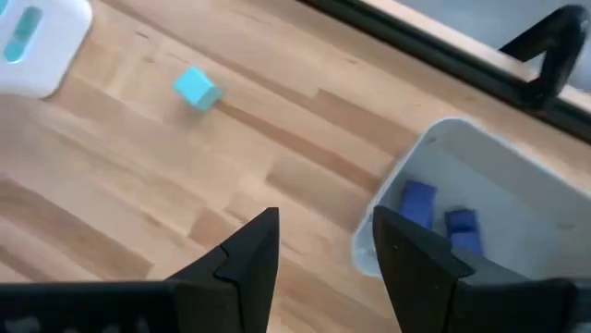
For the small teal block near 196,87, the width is 4.1 centimeters.
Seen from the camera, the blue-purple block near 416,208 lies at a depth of 27.4 centimeters.
